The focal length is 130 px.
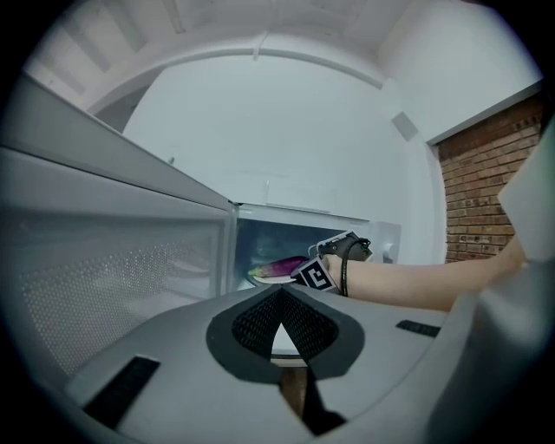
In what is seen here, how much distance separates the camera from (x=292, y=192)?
1.991ft

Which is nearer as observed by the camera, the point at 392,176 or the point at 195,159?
the point at 195,159

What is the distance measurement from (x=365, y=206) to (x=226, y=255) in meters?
0.730

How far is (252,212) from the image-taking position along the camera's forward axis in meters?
0.274

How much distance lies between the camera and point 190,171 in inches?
23.31

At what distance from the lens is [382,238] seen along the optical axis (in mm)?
268

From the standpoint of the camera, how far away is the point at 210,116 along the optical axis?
617 millimetres

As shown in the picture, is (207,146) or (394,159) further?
(394,159)

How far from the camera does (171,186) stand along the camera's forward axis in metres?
0.079

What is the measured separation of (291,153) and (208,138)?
47.2 centimetres

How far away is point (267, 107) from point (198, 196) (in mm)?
837

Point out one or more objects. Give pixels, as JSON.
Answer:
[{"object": "plate", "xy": [261, 280]}, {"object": "eggplant", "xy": [282, 267]}, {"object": "brick wall", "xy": [486, 191]}]

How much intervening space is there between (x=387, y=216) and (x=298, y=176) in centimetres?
59.5

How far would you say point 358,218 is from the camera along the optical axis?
0.959ft

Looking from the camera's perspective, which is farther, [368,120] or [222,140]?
[368,120]

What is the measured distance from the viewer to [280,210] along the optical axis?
0.277m

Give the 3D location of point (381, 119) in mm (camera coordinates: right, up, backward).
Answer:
(824, 810, -721)

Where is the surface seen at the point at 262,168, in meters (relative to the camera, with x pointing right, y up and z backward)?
(-0.080, 0.258, -0.620)
